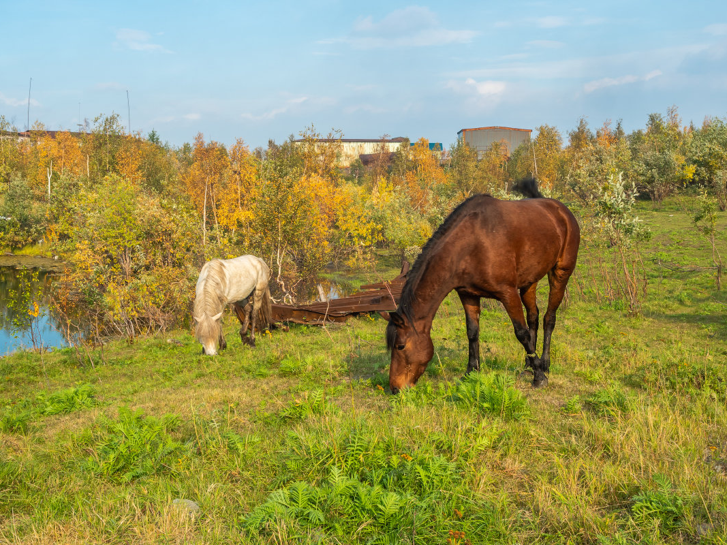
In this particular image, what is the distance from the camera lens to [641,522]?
9.87 feet

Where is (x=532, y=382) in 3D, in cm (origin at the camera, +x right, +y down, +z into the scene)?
(229, 149, 632)

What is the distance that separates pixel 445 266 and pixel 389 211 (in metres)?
27.3

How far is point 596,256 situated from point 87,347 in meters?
20.0

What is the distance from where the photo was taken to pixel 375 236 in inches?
1214

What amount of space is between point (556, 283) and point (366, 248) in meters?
24.0

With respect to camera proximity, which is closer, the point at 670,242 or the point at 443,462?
the point at 443,462

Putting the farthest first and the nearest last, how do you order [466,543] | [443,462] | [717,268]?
1. [717,268]
2. [443,462]
3. [466,543]

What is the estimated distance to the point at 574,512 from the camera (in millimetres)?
3122

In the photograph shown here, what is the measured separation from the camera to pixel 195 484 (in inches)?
146

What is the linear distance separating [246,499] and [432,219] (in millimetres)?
29208

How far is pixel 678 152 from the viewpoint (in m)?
40.0

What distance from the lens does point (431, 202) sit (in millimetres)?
38372

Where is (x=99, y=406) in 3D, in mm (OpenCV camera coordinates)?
(-3875, 1967, 6840)

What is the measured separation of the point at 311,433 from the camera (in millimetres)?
4072

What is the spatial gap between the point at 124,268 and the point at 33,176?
47.4 meters

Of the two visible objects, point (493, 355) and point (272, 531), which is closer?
point (272, 531)

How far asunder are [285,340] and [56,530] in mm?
8077

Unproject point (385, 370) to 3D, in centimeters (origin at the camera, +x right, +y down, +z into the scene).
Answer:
(35, 152, 728)

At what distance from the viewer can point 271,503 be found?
10.2ft

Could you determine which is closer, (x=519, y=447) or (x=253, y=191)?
(x=519, y=447)

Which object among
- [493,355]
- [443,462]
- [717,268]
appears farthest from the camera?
[717,268]

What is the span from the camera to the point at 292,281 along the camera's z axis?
21562 mm
